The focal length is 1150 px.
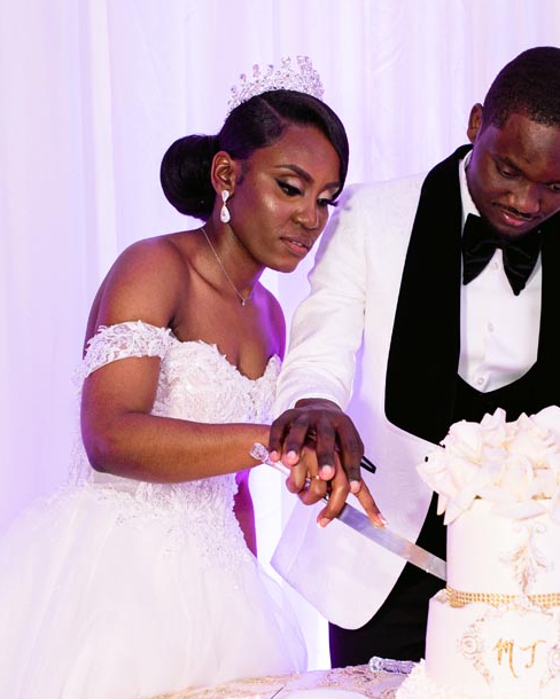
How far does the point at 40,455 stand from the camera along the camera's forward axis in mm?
3450

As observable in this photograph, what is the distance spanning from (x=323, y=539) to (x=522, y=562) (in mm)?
1213

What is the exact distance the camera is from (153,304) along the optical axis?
2.48m

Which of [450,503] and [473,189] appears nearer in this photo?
[450,503]

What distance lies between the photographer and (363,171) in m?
3.47

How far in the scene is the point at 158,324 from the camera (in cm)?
249

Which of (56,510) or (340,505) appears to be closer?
(340,505)

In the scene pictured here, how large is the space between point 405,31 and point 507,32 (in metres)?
0.33

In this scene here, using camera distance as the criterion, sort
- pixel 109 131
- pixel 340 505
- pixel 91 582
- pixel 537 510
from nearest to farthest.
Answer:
1. pixel 537 510
2. pixel 340 505
3. pixel 91 582
4. pixel 109 131

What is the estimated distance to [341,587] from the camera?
249 centimetres

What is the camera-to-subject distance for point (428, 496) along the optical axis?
249cm

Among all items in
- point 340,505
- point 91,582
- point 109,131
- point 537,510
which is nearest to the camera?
point 537,510

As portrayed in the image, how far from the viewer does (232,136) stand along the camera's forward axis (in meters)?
2.67

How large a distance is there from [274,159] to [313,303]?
0.33 m

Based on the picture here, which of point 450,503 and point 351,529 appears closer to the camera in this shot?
point 450,503

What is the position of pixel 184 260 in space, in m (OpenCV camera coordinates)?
(-0.22, -0.20, 2.62)

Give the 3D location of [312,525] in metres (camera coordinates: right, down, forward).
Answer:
(0.07, 0.39, 2.56)

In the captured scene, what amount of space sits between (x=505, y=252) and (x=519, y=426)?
4.13ft

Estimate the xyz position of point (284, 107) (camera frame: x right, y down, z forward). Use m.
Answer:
(0.01, -0.55, 2.63)

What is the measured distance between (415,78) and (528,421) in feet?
7.62

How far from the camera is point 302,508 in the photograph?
8.63 feet

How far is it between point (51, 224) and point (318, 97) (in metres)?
1.04

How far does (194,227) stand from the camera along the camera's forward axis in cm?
347
